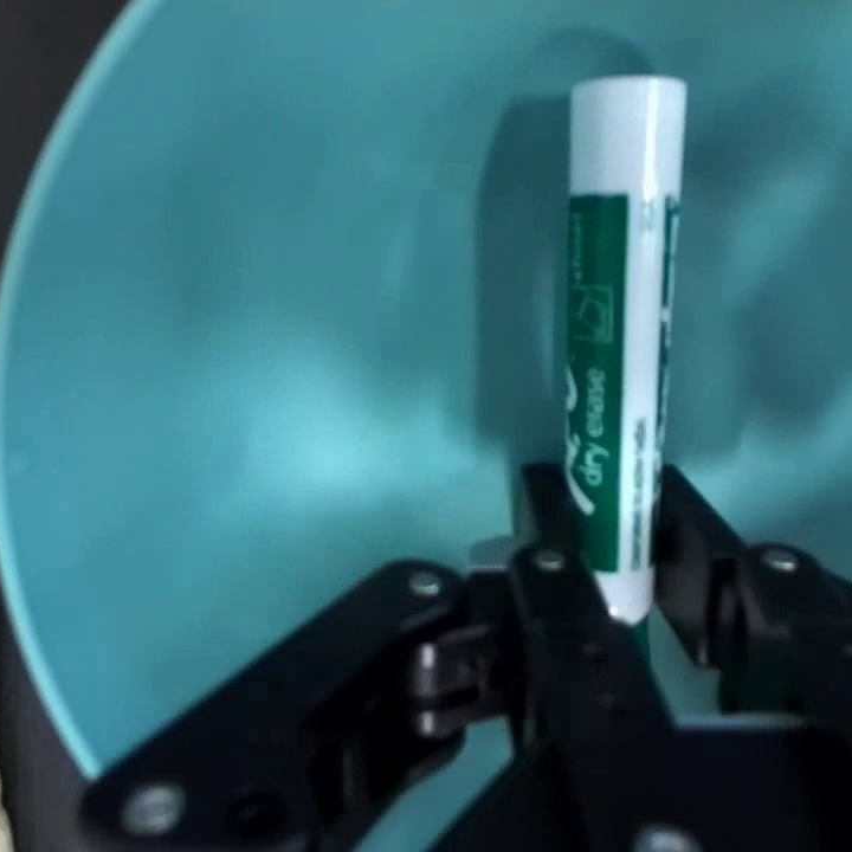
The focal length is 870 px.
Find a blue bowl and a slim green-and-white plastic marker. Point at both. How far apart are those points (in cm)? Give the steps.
Blue bowl: pixel (272, 380), depth ≈ 15.8 cm
Slim green-and-white plastic marker: pixel (624, 108), depth ≈ 13.1 cm
Gap in the image plane ≈ 7.0 cm
Depth gap = 15.8 - 13.1 = 2.7 cm
Distance = √(gap in the image plane² + depth gap²) = √(7.0² + 2.7²) = 7.5 cm
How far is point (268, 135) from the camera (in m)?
0.135
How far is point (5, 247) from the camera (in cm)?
16.5
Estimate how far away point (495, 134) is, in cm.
15.2
